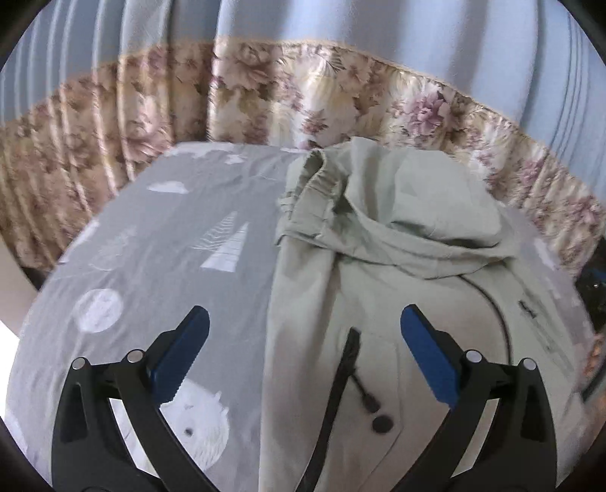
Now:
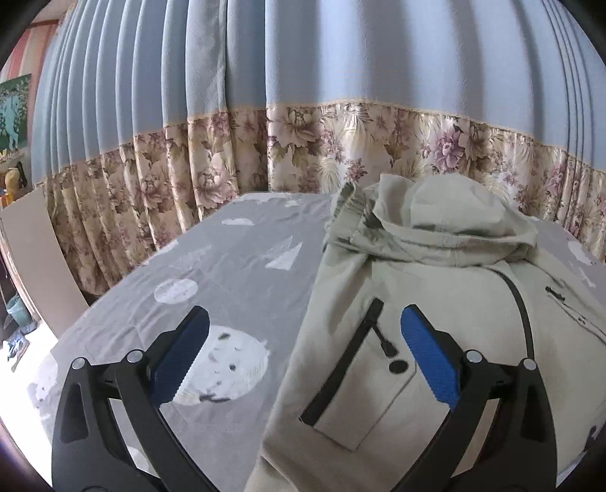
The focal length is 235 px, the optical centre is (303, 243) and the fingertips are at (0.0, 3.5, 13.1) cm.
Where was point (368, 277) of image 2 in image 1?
[339, 291]
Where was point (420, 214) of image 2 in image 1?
[405, 209]
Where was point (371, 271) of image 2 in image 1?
[340, 279]
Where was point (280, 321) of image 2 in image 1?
[232, 359]
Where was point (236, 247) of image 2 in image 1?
[165, 230]
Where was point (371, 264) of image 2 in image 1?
[340, 267]
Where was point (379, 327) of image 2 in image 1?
[358, 375]
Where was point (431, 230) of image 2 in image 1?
[419, 233]
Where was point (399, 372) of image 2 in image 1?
[384, 432]
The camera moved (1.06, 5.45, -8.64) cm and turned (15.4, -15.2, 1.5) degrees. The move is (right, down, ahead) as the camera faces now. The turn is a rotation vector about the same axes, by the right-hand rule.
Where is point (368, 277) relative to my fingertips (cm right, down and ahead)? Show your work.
In image 1: (339, 291)
Lens distortion: small
Corrected for the turn = (339, 291) rotated by (-15.4, 15.2, -1.5) degrees = (418, 369)
Parallax in y = 369 - 277 = 92 px
Pixels from centre = 369 - 243 = 126 px
Depth = (focal length · move down - pixels from centre · move ahead) / parallax = (235 · 5.45 - 126 · (-8.64)) / 92 = (1280.75 - (-1088.64)) / 92 = 2369.39 / 92 = 25.8 cm
Right of the camera ≈ 7.5 cm
Down from the camera ≈ 4.0 cm
Offset = (right, down, depth) - fingertips = (7.5, 4.0, 25.8) - (0.0, 3.5, 13.1) = (7.5, 0.5, 12.7) cm
Between the fingers? no
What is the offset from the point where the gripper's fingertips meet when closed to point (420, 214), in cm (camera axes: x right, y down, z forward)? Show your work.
In image 1: (405, 209)
Lens distortion: small
Corrected for the turn = (405, 209) rotated by (-15.4, 15.2, -1.5) degrees = (490, 269)
Parallax in x = 490 - 420 = 70 px
Pixels from centre = 490 - 303 = 187 px
Depth = (focal length · move right - pixels from centre · move ahead) / parallax = (235 · 1.06 - 187 · (-8.64)) / 70 = (249.1 - (-1615.68)) / 70 = 1864.78 / 70 = 26.6 cm
Right of the camera ≈ 14.6 cm
Down from the camera ≈ -3.6 cm
Offset = (right, down, depth) - fingertips = (14.6, -3.6, 26.6) - (0.0, 3.5, 13.1) = (14.6, -7.1, 13.5) cm
Between the fingers? no
